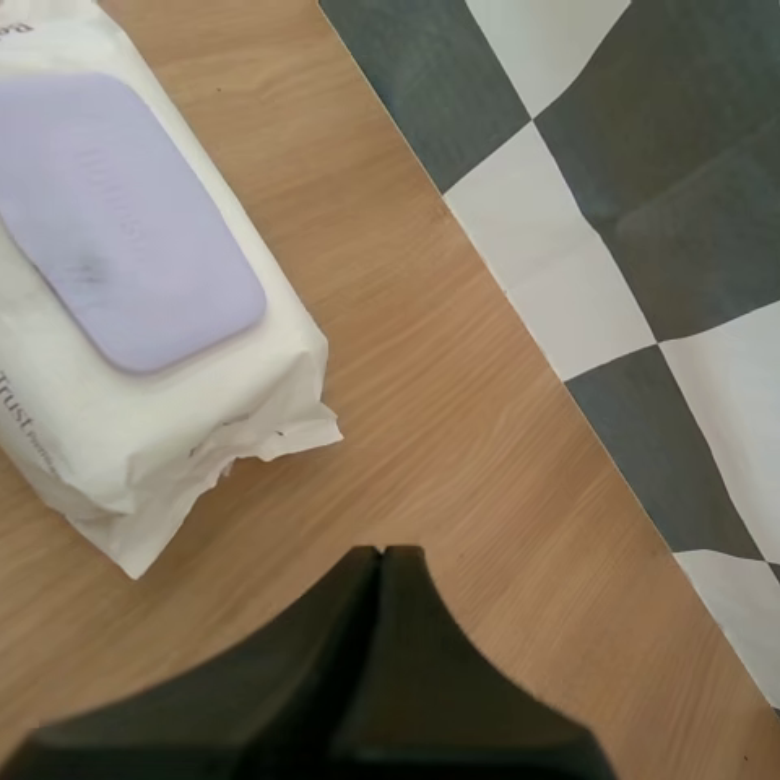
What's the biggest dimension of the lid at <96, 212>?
That's around 10.9 cm.
